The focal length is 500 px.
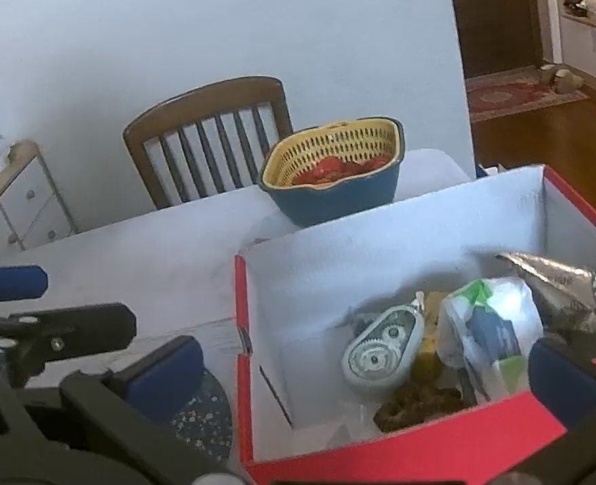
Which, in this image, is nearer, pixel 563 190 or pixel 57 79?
pixel 563 190

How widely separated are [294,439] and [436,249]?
0.207 meters

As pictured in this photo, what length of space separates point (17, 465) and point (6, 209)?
4.440 feet

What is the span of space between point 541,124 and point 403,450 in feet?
8.292

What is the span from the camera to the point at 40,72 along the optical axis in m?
1.289

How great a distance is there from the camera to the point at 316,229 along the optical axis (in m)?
0.421

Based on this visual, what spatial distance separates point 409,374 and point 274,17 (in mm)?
1160

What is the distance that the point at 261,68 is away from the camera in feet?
4.427

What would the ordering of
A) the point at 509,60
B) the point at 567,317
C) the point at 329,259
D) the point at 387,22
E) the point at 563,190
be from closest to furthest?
1. the point at 567,317
2. the point at 563,190
3. the point at 329,259
4. the point at 387,22
5. the point at 509,60

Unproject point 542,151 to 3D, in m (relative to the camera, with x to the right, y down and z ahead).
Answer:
(1.128, -0.422, 2.120)

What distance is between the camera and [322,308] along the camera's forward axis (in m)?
0.459

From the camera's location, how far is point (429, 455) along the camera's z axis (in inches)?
10.05

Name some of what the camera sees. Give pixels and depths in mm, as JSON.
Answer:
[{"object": "white-green gear-patterned dispenser", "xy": [382, 354], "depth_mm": 380}, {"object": "foil snack bag", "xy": [569, 291], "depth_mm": 324}, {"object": "dark speckled round disc", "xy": [203, 413], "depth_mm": 433}, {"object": "white plastic bag", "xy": [491, 324], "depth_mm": 307}, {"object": "brown scrunchie", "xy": [418, 403], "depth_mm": 333}, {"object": "red shoe box", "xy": [380, 446], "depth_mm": 243}]

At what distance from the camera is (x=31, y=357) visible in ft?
0.506

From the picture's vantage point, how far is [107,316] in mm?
196

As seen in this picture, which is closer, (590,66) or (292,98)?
(292,98)

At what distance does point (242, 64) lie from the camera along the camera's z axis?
1338 millimetres

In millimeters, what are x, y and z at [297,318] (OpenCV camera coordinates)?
(-1, 70, 462)
